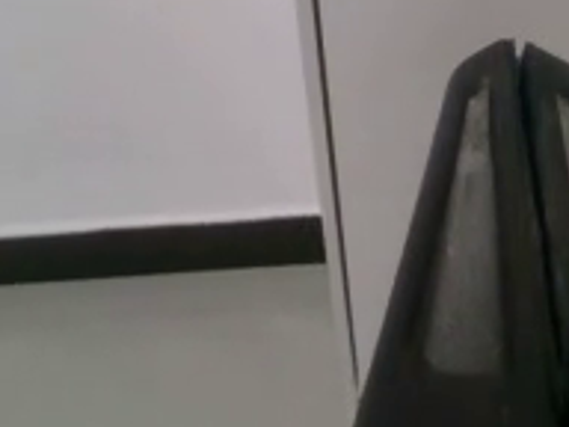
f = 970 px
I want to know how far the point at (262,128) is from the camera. The distance from the camera to the point at (262,128) comes out to 1.144 m.
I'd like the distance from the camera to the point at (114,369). As far as I can tell, the point at (114,369) is 1.233 m from the camera.
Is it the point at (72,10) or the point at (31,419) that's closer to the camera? Between the point at (72,10) and the point at (31,419), the lens is nearest to the point at (72,10).
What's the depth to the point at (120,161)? Along the camera's viewing axis, the point at (120,161) is 1.187 m out.
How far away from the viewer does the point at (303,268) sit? The point at (303,268) lies at roughly 1.286 m from the camera.
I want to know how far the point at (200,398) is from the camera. The point at (200,398) is at a depth of 1.193 m.
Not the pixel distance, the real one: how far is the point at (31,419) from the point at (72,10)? From the point at (31,419) to the point at (72,10) it is 0.481 m.
